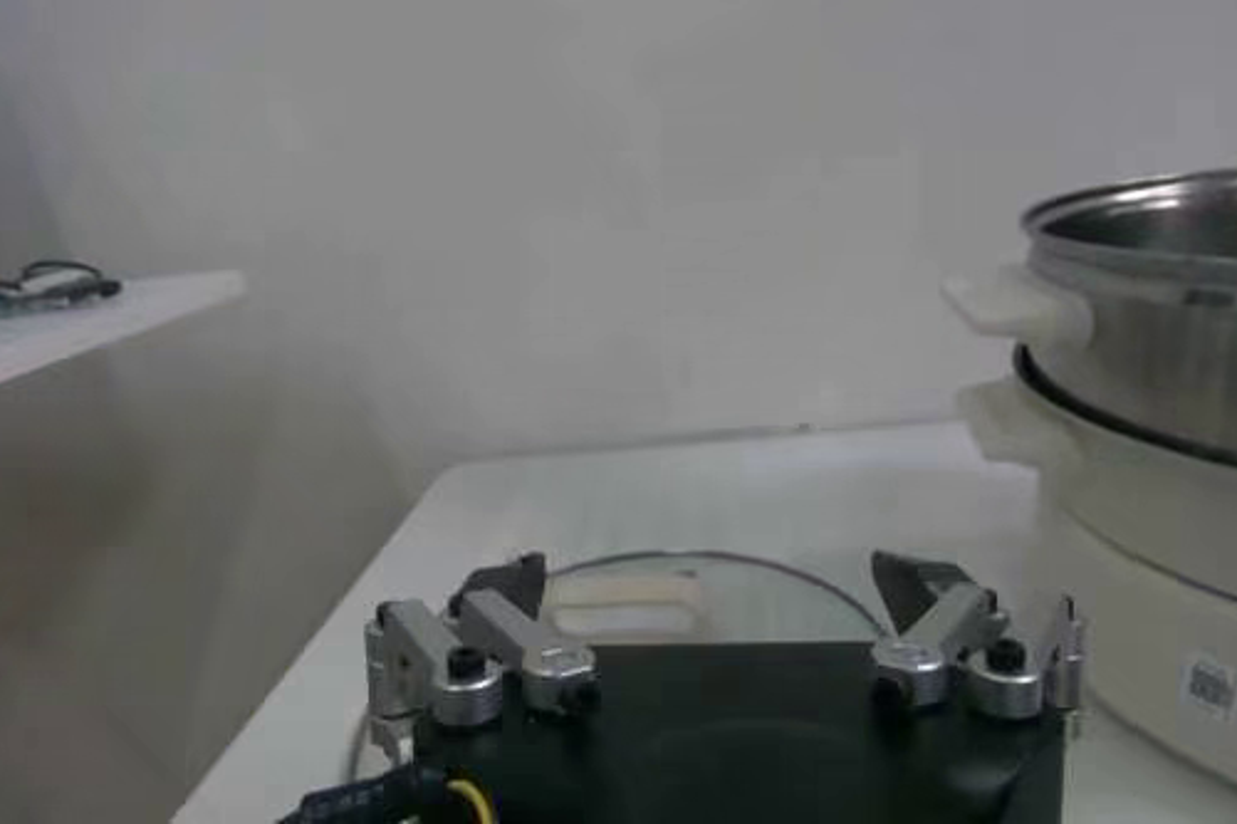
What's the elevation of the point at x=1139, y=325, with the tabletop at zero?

19.2 centimeters

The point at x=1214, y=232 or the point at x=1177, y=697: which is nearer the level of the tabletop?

the point at x=1177, y=697

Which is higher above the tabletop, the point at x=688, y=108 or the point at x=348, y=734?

the point at x=688, y=108

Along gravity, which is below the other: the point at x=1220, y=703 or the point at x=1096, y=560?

the point at x=1220, y=703

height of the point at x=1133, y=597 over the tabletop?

7.5 centimeters

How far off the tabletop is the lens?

28.6 centimeters

